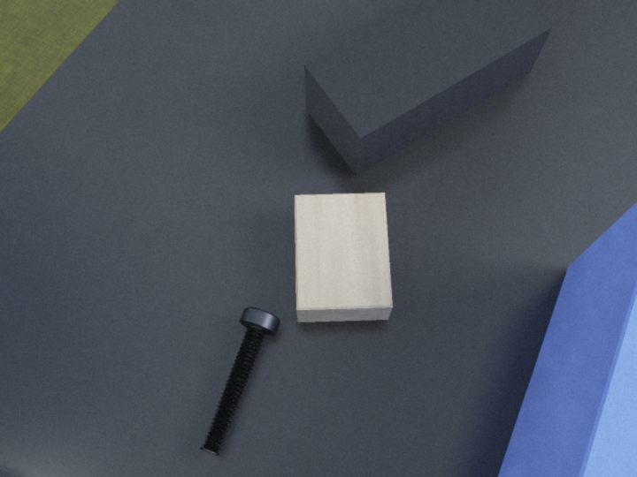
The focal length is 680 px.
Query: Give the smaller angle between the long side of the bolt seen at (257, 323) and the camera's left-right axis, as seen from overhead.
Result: 71°
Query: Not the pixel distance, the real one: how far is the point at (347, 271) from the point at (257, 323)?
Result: 4.0 cm
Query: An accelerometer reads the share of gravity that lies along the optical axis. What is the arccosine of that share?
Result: 21°
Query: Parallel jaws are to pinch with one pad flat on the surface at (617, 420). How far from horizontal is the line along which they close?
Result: 90°
